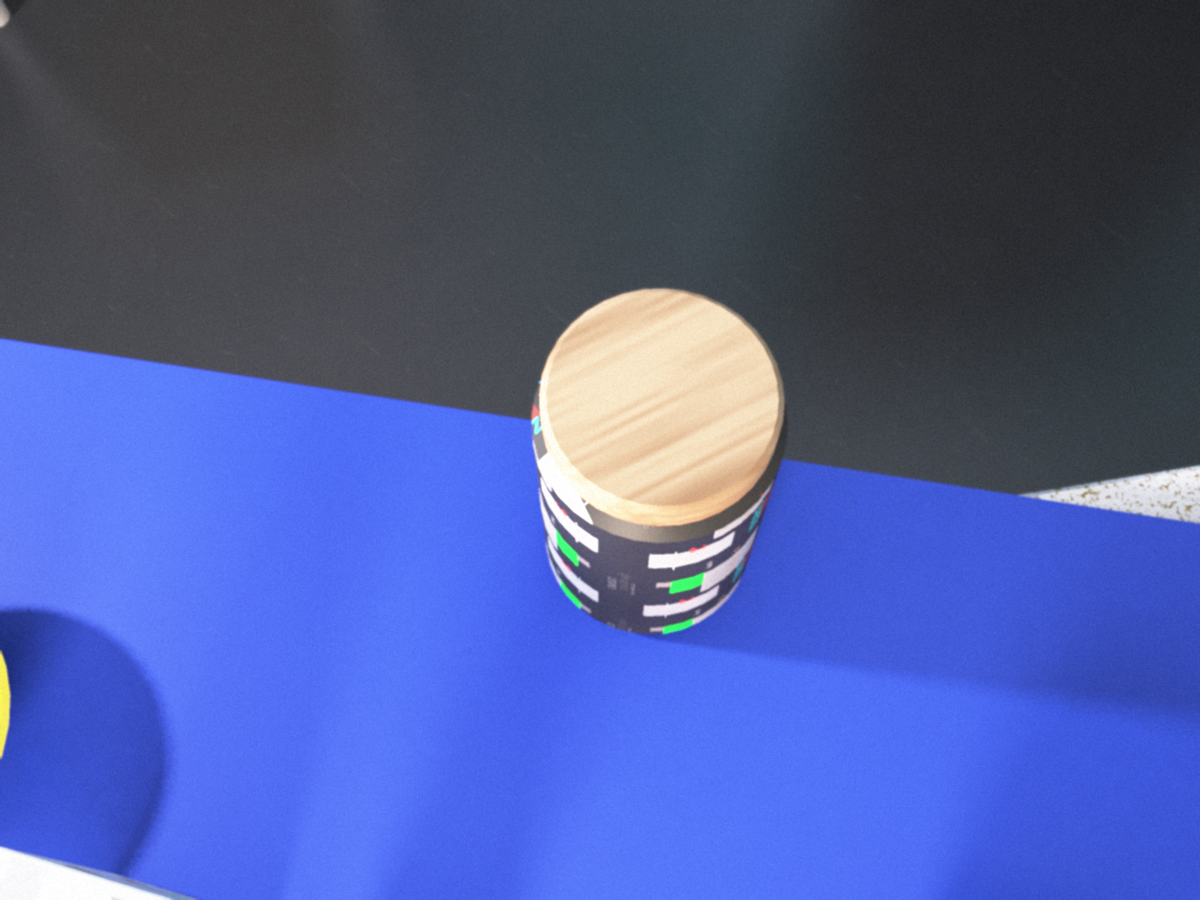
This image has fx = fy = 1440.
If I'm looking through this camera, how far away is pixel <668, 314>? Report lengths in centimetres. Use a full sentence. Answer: The camera's distance to pixel <668, 314> comes out to 44.6 centimetres.
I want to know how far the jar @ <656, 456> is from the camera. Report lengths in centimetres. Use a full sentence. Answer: The camera depth at the jar @ <656, 456> is 42.9 centimetres.
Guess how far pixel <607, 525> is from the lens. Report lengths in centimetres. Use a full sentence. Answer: The camera sees pixel <607, 525> at a depth of 44.1 centimetres.
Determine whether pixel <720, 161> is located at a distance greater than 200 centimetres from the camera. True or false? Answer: false
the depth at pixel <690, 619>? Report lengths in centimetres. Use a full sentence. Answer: The camera sees pixel <690, 619> at a depth of 54.5 centimetres.
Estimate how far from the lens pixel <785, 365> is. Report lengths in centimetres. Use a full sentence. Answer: The distance from the camera to pixel <785, 365> is 140.5 centimetres.
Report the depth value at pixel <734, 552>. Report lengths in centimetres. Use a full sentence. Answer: The range from the camera to pixel <734, 552> is 48.5 centimetres.
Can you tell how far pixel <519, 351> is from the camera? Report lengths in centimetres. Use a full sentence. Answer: In this image, the depth of pixel <519, 351> is roughly 141.1 centimetres.
